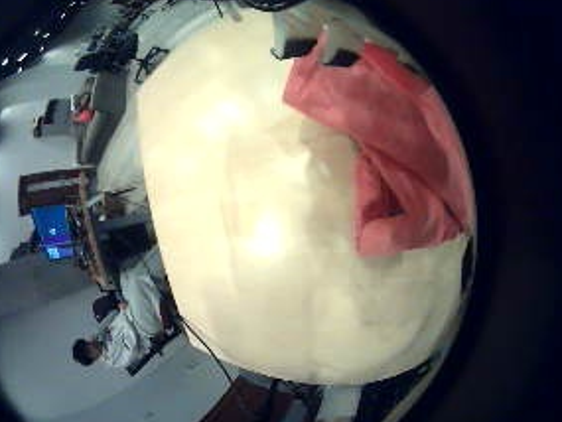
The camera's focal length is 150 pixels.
Question: Is the spot at pixel (127, 318) nearer the camera than the spot at pixel (125, 208), or is it the reverse?
Answer: The spot at pixel (127, 318)

Question: Can you tell how far the spot at pixel (101, 182) is from the camera? A rough figure will do. Write numbers in words.
Answer: One hundred sixty-two centimetres

Question: The spot at pixel (288, 117) is it farther from camera than the spot at pixel (190, 261)? Return a boolean.
Answer: False

Question: how far is the spot at pixel (101, 182) from the spot at pixel (125, 208) in real life
A rough figure will do. Write numbers in words.
Answer: One hundred seventy-nine centimetres

Question: need distance the spot at pixel (227, 300) to the spot at pixel (190, 261)
A rough figure will do. Write numbers in words.
Answer: Ten centimetres

Question: The spot at pixel (117, 281) and the spot at pixel (127, 318): distance? A rough figure will do. Write numbers in words.
Answer: Ninety-eight centimetres

Question: depth from camera for the spot at pixel (117, 281)
A rough figure will do. Write numbers in words.
Answer: Eighty-six centimetres

Question: What's the range from the camera to the spot at pixel (227, 300)? A rough figure will do. Write numbers in words.
Answer: Twenty-two centimetres

